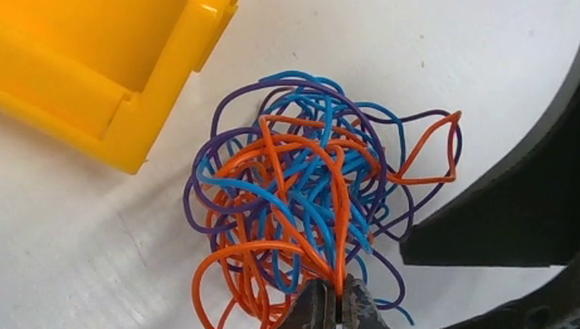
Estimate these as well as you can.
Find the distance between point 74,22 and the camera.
0.233 m

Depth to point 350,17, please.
0.294 m

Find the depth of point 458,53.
0.318 m

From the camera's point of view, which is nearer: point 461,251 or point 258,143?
point 258,143

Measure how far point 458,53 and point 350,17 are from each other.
0.072 m

